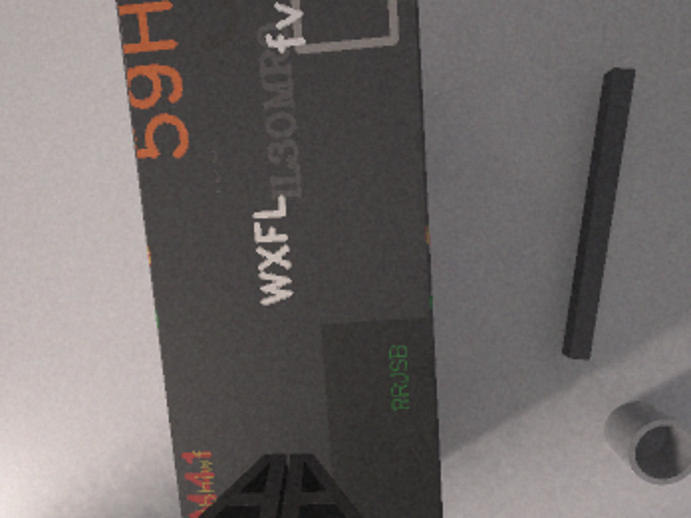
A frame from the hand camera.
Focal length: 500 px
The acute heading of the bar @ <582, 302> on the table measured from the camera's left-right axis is 85°.
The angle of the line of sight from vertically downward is 4°.
